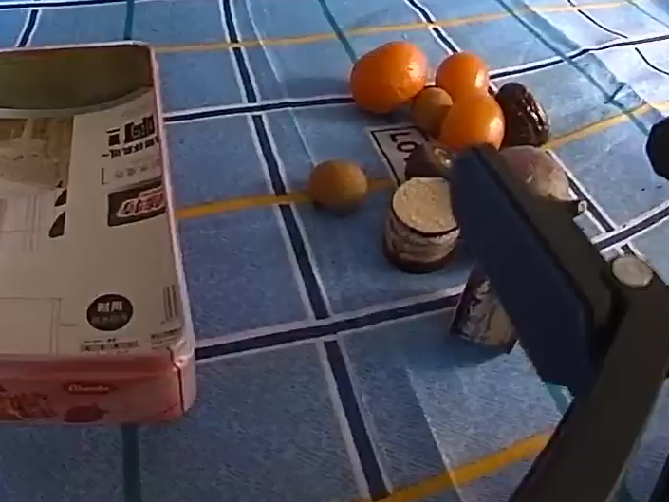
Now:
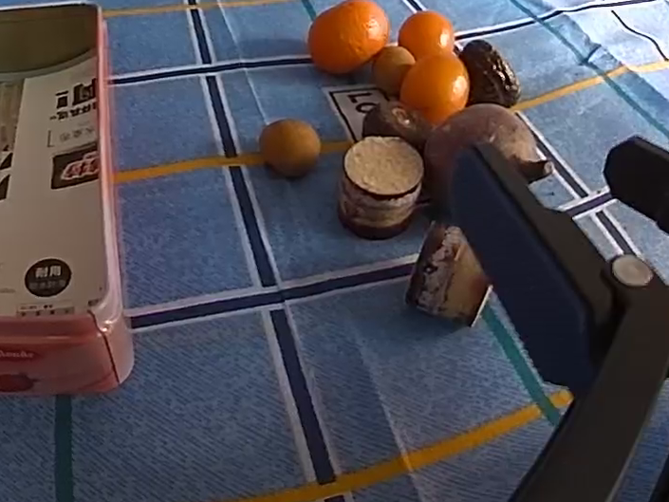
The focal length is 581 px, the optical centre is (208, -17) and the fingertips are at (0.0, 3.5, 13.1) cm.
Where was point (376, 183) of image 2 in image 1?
[422, 221]
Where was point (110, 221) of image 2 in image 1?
[179, 259]
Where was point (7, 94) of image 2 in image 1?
[57, 130]
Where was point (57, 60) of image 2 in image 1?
[107, 97]
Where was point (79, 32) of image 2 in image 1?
[130, 71]
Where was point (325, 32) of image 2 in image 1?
[368, 74]
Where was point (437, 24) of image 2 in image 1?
[473, 65]
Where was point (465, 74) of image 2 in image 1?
[501, 115]
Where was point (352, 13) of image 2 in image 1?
[393, 56]
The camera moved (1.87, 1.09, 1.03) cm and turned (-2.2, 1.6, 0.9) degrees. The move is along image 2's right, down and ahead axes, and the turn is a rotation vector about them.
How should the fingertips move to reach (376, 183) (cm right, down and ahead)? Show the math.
Match in image 1: (422, 221)
Lens distortion: too large to triangulate
Estimated depth ≈ 20.8 cm
Right of the camera ≈ 6.5 cm
Down from the camera ≈ 7.7 cm
From the fingertips = (right, down, depth) - fingertips = (6.5, 7.7, 20.8) - (0.0, 3.5, 13.1) = (6.5, 4.2, 7.7) cm
Between the fingers? no
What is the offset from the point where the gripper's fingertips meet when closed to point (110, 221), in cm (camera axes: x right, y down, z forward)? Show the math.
Match in image 1: (179, 259)
Lens distortion: too large to triangulate
Estimated depth ≈ 17.8 cm
Right of the camera ≈ -3.2 cm
Down from the camera ≈ 7.8 cm
From the fingertips = (right, down, depth) - fingertips = (-3.2, 7.8, 17.8) - (0.0, 3.5, 13.1) = (-3.2, 4.3, 4.7) cm
Between the fingers? no
